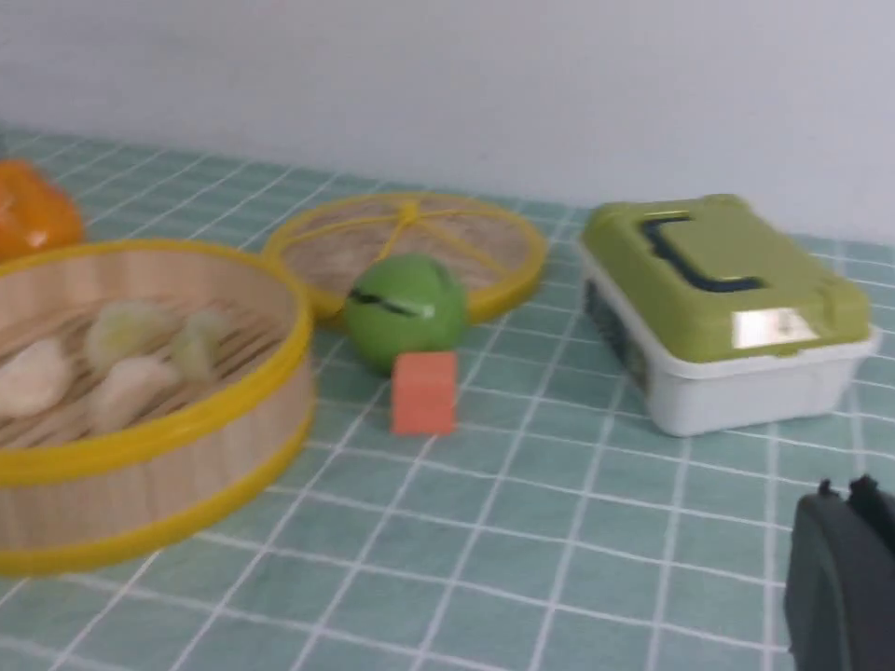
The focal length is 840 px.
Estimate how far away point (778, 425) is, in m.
0.510
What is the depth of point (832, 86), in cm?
69.2
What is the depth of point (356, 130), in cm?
82.4
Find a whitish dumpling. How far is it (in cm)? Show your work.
Position in the image: (24, 388)
Edge pixels: (3, 364), (36, 413)
Size in the image = sqrt((36 - 3)^2 + (413 - 364)^2) = 59 px
True size: about 3.3 cm
Depth = focal length * true size / size in the image = 840 * 3.3 / 59 = 47.0 cm
